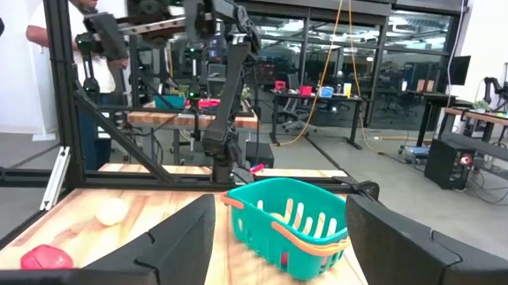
- Please say distance from gripper finger tip until the basket @ (x=300, y=242). I need it in cm. Leave out the unit.
= 33.4
